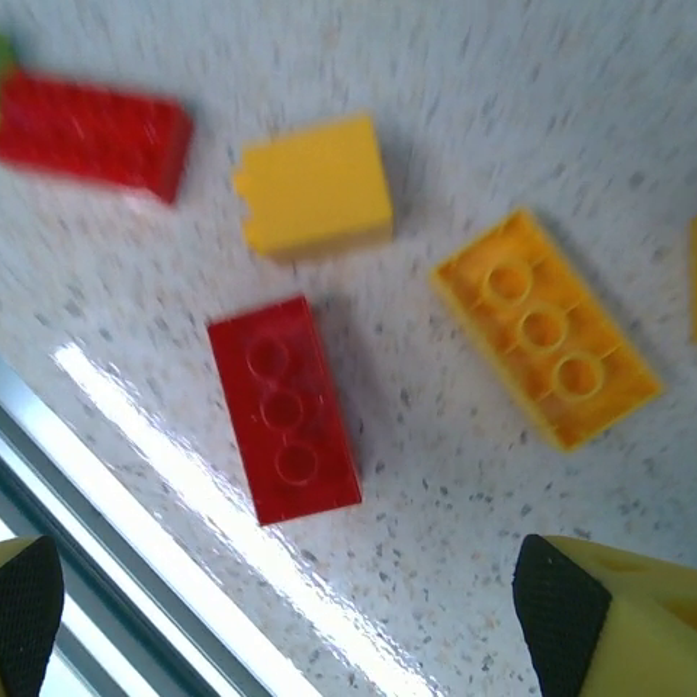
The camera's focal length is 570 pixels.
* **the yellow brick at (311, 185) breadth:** 4cm
